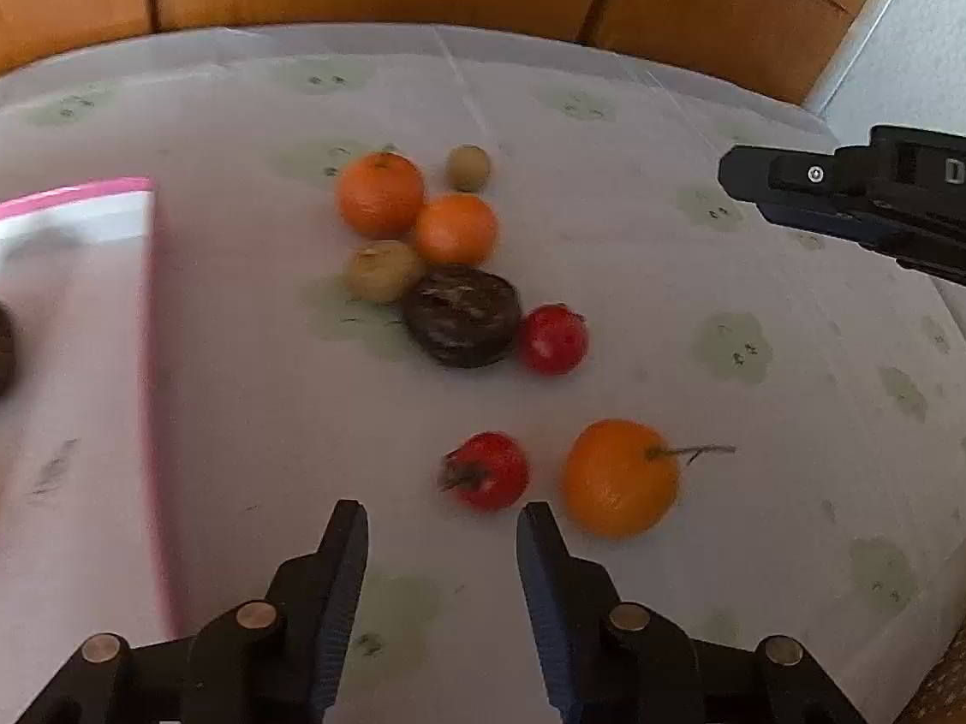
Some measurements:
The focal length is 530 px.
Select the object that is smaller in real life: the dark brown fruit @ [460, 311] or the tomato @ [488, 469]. tomato
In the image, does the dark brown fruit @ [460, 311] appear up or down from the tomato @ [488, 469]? up
